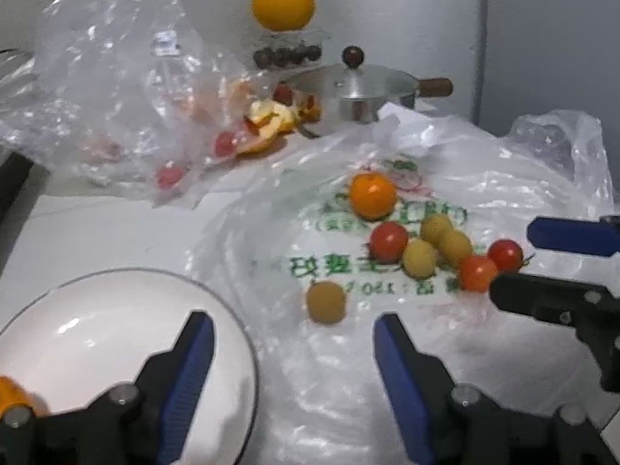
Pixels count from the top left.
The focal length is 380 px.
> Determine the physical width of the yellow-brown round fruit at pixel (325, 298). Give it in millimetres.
Measured across, the yellow-brown round fruit at pixel (325, 298) comes to 24mm.
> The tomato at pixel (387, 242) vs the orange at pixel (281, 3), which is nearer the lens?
Of the two, the tomato at pixel (387, 242) and the orange at pixel (281, 3), the one nearest the camera is the tomato.
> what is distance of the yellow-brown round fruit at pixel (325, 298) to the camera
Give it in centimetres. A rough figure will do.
The yellow-brown round fruit at pixel (325, 298) has a depth from the camera of 22cm.
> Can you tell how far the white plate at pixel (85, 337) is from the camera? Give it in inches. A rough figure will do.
The camera sees the white plate at pixel (85, 337) at a depth of 8in.
